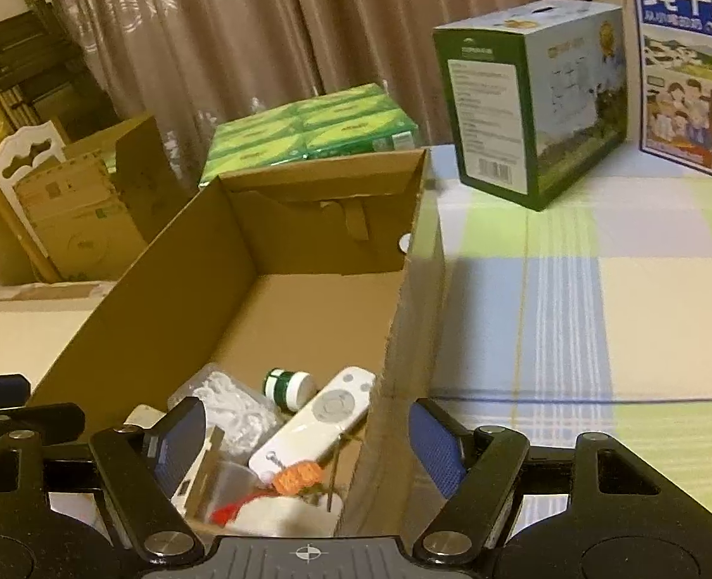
- nearest pick (the surface at (x=605, y=423), the surface at (x=705, y=223)): The surface at (x=605, y=423).
- depth gap the surface at (x=534, y=510) vs the surface at (x=448, y=482): 5.3 inches.
- measured depth of the surface at (x=112, y=28): 57.7 inches.
- range to the surface at (x=279, y=37): 55.6 inches.
- the surface at (x=677, y=39) range from camera: 16.8 inches.
- Distance (the surface at (x=279, y=37), the surface at (x=705, y=223)): 55.3 inches.
